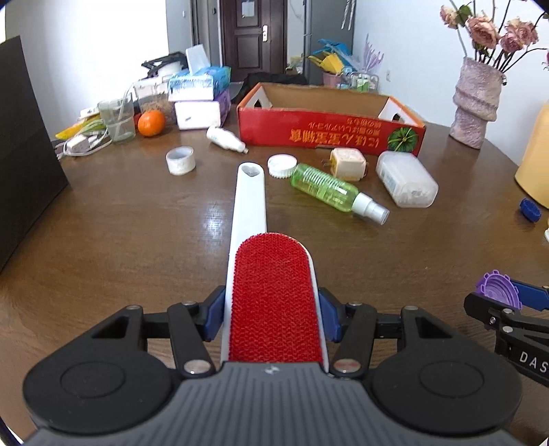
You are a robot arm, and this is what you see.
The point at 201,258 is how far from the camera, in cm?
approx. 25.5 cm
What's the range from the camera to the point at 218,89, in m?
approx. 0.489 m
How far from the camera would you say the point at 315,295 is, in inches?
approx. 5.2 in
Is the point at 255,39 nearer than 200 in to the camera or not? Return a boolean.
true
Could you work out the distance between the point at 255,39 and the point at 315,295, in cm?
approx. 494.1 cm
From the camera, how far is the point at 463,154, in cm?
approx. 47.8 cm
